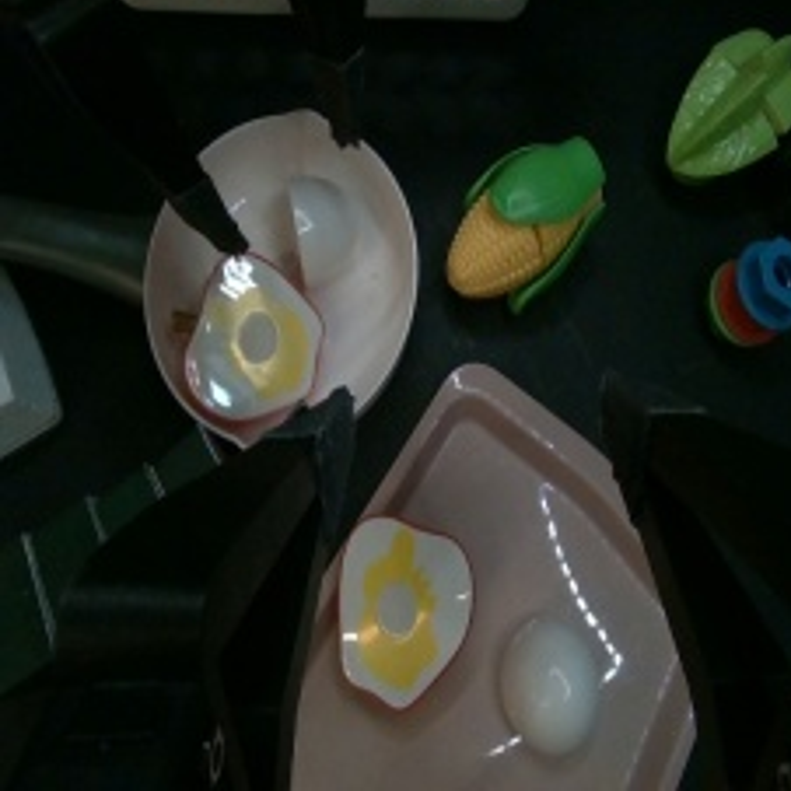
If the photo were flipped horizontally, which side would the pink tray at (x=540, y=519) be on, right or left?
left
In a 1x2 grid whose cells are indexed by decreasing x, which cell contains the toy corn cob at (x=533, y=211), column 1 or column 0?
column 0
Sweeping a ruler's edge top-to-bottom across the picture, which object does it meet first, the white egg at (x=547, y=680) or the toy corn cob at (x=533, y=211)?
the toy corn cob
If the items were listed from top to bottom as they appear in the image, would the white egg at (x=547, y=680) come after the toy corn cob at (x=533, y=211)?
yes
